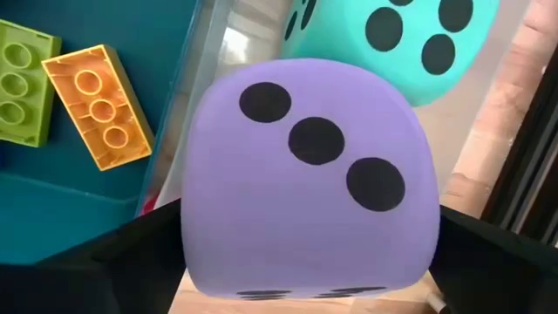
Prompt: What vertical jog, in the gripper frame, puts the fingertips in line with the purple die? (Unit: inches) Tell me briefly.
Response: Just 1.0 inches up.

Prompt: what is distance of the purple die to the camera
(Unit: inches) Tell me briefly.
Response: Roughly 3.0 inches.

